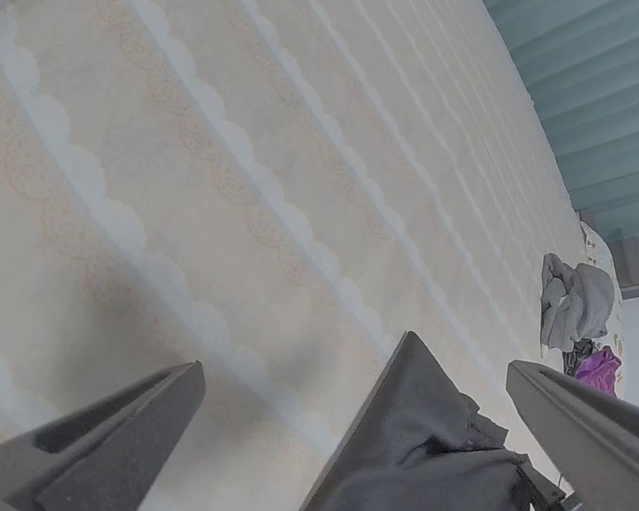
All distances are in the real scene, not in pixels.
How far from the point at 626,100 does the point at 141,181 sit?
5.674 ft

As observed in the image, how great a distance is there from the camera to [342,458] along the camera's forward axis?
18.1cm

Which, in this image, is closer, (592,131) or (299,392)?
(299,392)

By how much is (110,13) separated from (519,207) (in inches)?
23.54

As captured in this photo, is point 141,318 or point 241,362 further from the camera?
point 241,362

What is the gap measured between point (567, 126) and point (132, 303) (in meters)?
1.717

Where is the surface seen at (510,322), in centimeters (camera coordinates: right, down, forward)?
(24.8, 9.4, 39.4)

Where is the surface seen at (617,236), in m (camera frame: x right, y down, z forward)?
(1.604, -0.055, 1.375)

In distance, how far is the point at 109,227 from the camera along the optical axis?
0.129m

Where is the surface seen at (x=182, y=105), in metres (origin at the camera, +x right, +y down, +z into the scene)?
(-0.073, -0.076, 0.157)

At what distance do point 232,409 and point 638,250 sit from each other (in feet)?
6.788

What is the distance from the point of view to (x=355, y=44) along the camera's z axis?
266 millimetres

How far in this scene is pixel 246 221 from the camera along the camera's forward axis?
6.87 inches

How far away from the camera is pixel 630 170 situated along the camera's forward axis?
1.131 metres

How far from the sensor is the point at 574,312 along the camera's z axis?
1.512ft

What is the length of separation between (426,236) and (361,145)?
0.102m

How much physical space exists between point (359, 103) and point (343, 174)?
0.073 metres

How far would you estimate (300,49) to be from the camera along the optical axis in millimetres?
218

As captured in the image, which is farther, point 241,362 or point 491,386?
point 491,386

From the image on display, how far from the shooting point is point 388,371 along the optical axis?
0.220 meters

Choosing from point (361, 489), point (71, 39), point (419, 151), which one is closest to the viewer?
point (71, 39)

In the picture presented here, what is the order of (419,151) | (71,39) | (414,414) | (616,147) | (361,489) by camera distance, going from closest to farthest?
(71,39), (361,489), (414,414), (419,151), (616,147)

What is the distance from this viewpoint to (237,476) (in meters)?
0.145
